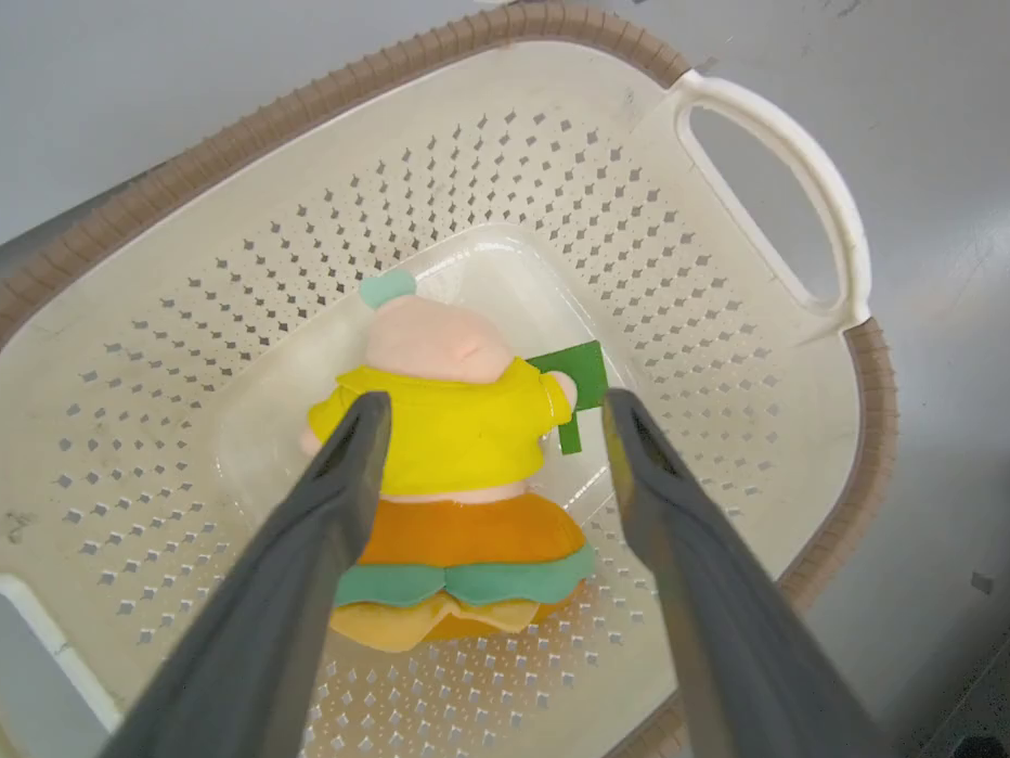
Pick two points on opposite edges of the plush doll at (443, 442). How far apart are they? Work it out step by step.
True span ≈ 16.1 cm
Edge pixels: (420, 297), (474, 634)
Apparent span = √((474 - 420)² + (634 - 297)²) = 341 px
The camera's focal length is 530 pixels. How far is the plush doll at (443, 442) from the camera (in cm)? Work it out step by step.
Distance = focal length · true span / apparent span = 530 · 16.1 / 341 = 25.0 cm
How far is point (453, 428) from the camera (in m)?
0.240
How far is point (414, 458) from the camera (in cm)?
23.8
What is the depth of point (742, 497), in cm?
23.4
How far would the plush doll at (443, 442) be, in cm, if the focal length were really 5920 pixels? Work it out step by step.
Distance = focal length · true span / apparent span = 5920 · 16.1 / 341 = 279.5 cm
